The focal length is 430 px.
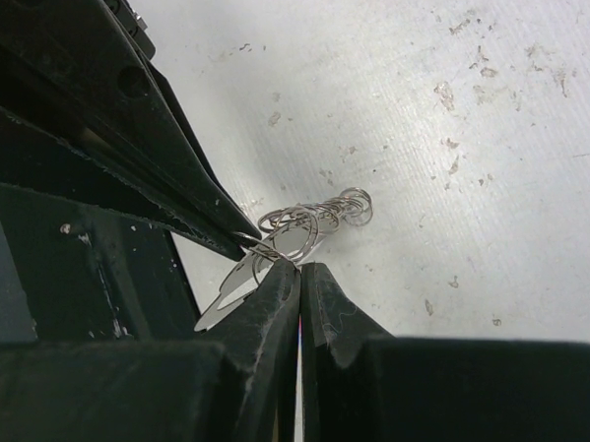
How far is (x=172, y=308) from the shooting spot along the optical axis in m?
0.329

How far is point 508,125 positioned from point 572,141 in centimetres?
4.2

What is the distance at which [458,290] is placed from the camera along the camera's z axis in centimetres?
28.6

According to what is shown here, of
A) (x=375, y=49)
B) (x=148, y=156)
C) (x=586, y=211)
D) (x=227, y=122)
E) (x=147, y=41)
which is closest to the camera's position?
(x=148, y=156)

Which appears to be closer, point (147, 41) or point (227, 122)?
point (147, 41)

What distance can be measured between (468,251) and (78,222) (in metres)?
0.299

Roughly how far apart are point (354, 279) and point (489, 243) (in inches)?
3.71

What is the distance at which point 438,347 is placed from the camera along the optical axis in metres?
0.034

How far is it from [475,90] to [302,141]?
125mm

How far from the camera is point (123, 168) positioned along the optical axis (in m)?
0.124

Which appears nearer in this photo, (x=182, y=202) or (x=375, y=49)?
(x=182, y=202)

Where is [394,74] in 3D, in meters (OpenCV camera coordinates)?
(0.071, -0.105, 0.302)

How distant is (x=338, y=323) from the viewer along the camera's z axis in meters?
0.088

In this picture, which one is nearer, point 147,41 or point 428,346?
point 428,346

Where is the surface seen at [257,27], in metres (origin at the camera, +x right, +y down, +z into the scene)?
(-0.028, -0.149, 0.326)

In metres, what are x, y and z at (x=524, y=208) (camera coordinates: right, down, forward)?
(0.154, -0.009, 0.280)

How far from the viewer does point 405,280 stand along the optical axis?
29.4 cm

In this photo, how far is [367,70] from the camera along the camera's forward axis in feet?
1.005

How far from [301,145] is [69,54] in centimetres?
22.7

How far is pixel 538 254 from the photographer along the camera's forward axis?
0.277 metres

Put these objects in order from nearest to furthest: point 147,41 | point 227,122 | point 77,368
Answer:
1. point 77,368
2. point 147,41
3. point 227,122

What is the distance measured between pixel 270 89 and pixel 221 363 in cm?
30.2

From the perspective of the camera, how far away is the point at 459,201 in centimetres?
28.9
